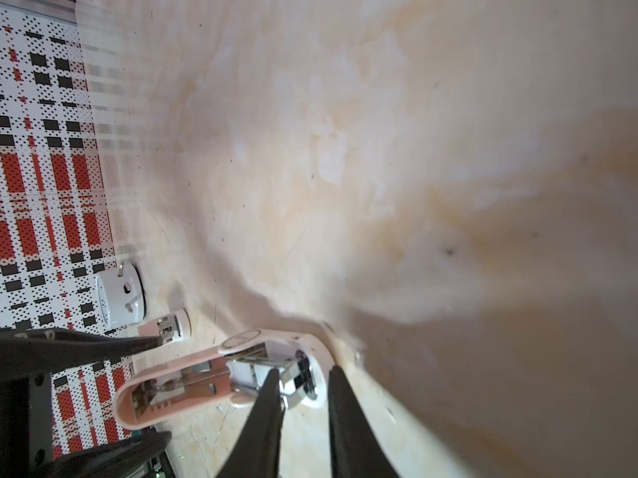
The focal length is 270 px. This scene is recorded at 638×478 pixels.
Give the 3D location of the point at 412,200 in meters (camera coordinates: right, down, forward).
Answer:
(0.026, -0.010, 0.078)

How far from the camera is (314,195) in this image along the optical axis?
0.104 metres

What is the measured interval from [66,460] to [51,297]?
581 millimetres

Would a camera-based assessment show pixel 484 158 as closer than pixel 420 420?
Yes

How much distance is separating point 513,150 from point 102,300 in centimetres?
49.4

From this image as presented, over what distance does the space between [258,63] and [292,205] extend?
2.40 inches

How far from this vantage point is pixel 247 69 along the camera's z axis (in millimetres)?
121

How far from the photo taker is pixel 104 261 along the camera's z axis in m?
0.597

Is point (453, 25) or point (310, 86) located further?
point (310, 86)

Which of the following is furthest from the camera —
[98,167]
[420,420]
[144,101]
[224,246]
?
[98,167]

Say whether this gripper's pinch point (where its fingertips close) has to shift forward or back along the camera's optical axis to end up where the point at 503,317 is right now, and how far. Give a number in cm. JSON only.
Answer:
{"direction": "back", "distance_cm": 2.7}

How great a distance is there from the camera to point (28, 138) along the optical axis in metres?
0.485

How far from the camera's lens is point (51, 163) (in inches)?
20.14

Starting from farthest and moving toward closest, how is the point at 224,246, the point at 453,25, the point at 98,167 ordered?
the point at 98,167
the point at 224,246
the point at 453,25

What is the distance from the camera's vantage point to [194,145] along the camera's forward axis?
0.175 m

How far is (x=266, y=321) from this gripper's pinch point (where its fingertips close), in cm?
5.5

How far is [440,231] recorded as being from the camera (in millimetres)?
74

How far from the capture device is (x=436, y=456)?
87mm

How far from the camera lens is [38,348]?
12.2 cm

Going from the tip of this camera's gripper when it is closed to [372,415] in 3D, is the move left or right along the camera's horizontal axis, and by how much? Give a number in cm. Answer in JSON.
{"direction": "right", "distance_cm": 2.7}

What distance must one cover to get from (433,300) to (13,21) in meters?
0.811

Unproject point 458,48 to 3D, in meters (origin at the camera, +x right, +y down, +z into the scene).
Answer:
(0.032, -0.041, 0.064)

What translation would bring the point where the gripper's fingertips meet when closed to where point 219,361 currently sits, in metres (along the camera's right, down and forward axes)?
(-0.045, 0.011, 0.043)

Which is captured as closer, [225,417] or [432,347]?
[432,347]

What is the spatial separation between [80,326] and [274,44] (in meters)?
0.758

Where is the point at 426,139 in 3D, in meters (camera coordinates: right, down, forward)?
(0.028, -0.025, 0.072)

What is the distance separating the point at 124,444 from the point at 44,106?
0.666 metres
